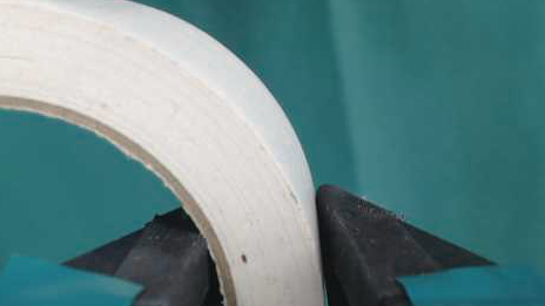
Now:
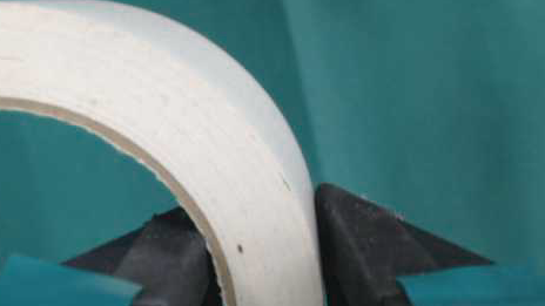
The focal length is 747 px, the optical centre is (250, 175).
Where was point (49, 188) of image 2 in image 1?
[142, 188]
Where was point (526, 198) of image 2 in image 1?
out of view
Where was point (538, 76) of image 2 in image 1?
out of view
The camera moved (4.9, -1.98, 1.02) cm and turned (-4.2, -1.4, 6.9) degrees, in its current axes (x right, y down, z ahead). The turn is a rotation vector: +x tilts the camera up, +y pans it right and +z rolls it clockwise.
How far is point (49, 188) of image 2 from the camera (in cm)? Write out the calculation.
Match in image 1: (142, 188)
Lens distortion: small
Without the rotation = (142, 188) rotated by (4.2, 1.4, -6.9) degrees = (160, 145)
Disparity in x = 160 - 49 = 111 px
Pixels from centre = 160 - 250 = -90 px
Depth = (focal length * move right - pixels from centre * move ahead) / disparity = (747 * 4.9 - (-90) * 1.02) / 111 = (3660.3 - (-91.8)) / 111 = 3752.1 / 111 = 33.8 cm
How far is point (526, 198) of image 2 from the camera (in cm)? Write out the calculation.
Match in image 1: out of view, so can't triangulate
Estimated depth ~ 34.1 cm
